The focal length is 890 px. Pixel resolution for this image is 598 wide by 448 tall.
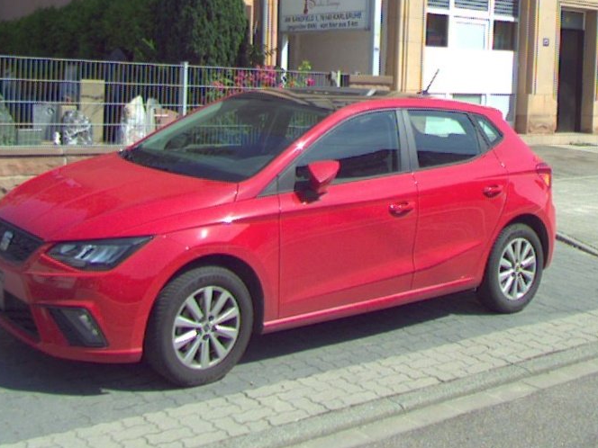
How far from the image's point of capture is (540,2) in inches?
668

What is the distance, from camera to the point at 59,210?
4.19 meters

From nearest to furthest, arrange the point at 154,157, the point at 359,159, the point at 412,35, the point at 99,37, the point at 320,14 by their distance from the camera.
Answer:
the point at 154,157 → the point at 359,159 → the point at 320,14 → the point at 99,37 → the point at 412,35

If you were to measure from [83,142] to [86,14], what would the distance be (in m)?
7.93

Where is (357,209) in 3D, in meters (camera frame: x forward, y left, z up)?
(5.12, -0.33, 0.09)

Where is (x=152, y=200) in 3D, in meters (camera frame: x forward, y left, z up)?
(4.41, 0.72, 0.12)

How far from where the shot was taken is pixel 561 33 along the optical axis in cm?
1781

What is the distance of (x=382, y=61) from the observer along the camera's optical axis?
14846 millimetres

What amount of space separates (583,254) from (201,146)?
4566mm

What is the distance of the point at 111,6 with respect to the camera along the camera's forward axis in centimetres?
1230

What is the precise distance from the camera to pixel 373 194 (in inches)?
206

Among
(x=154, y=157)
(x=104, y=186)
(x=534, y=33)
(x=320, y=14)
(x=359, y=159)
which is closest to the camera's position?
(x=104, y=186)

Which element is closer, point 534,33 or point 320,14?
point 320,14

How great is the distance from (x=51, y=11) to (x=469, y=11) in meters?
7.56

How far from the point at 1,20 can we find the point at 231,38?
5123 mm

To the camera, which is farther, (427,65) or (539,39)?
(539,39)

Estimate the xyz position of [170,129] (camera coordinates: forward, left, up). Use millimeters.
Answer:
(4947, 714, 507)

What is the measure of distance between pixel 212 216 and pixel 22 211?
921 millimetres

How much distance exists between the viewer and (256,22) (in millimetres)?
12576

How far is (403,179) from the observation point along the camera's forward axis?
5.38 meters

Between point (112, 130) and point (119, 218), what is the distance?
1.39 meters

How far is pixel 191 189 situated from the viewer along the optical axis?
449cm

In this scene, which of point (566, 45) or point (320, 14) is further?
point (566, 45)
